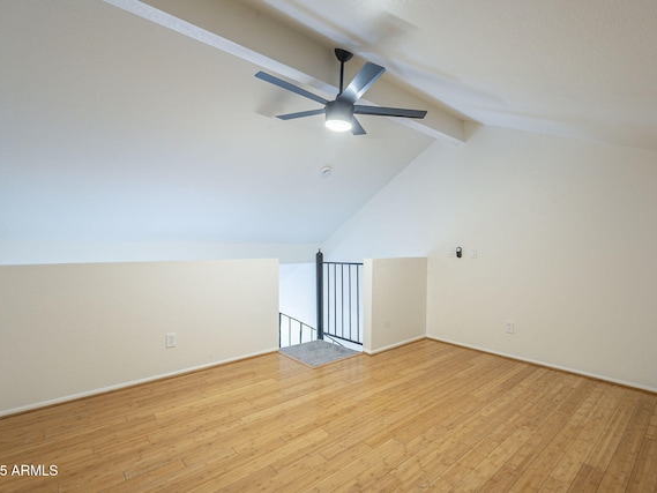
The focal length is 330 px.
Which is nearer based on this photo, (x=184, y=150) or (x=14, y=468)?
(x=14, y=468)

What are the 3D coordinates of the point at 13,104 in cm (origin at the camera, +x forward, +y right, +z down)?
(237, -217, -98)

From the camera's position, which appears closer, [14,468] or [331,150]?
[14,468]

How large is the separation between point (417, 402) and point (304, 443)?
1013 mm

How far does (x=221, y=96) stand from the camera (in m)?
2.77

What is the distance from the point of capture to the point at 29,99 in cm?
237

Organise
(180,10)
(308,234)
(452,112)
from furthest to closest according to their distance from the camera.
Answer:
(308,234)
(452,112)
(180,10)

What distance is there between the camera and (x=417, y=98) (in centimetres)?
322

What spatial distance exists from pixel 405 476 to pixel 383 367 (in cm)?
156

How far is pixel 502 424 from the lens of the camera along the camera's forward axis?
228cm

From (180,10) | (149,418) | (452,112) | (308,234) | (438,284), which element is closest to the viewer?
(180,10)

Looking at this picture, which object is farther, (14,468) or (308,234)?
(308,234)

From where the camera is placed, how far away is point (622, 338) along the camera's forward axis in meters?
2.85

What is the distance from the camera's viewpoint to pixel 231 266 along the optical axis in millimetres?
3485

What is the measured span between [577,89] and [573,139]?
1838 millimetres

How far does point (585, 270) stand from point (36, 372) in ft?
15.6

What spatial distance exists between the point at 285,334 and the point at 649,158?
260 inches

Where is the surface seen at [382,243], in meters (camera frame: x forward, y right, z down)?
(5.07, 0.86, -0.05)

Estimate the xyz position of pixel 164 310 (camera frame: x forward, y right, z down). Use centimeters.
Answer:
(310, -150, 59)

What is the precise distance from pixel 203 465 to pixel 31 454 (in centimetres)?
107

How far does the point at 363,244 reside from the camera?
5.39 m

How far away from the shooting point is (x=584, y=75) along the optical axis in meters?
1.47

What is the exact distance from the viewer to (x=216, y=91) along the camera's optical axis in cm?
272
